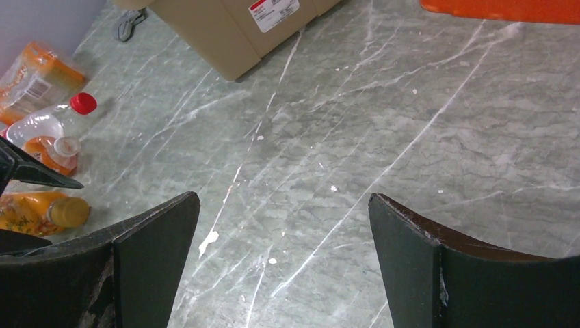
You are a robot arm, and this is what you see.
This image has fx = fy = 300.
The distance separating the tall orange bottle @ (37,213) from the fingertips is 41.7 cm.
